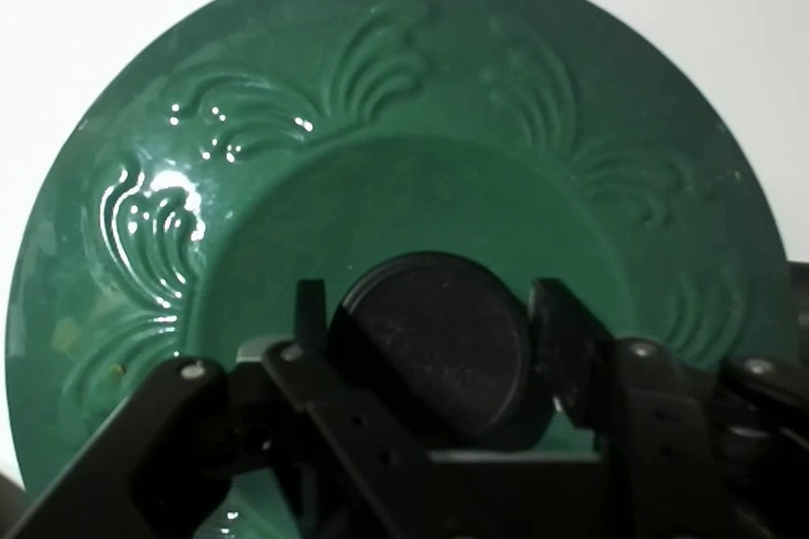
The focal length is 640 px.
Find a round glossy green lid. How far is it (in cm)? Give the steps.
Pixel: (398, 104)
Edge pixels: (19, 257), (728, 130)
Span in the image = √((728 - 19)² + (257 - 130)²) = 720 px
Real span ≈ 21.5 cm
Distance = focal length · real span / span in the image = 640 · 21.5 / 720 = 19.1 cm
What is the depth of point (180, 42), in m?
0.190
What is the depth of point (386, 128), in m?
0.179
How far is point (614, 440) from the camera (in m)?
0.102
